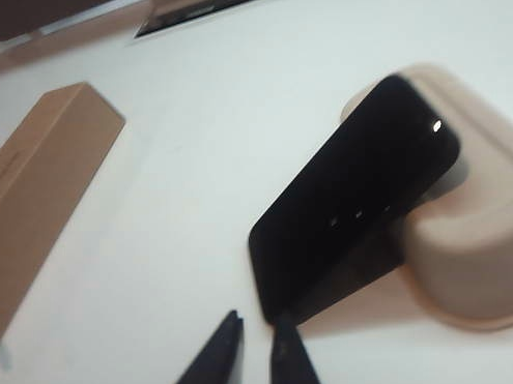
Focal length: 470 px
Quick one: is the long brown cardboard box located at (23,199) leftward of the tool tip? Reply YES or NO.
YES
What's the horizontal offset of the black glossy phone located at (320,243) from the tool tip in this view (cm)? Just the number. Positive means left.
-1.5
What is the depth gap between the gripper fingertips and the long brown cardboard box, along the approach direction only (cm)? Just the number.
27.3
How far does the TCP still need to travel forward to reach the level of the black glossy phone (cm)? Just the number.
14.3
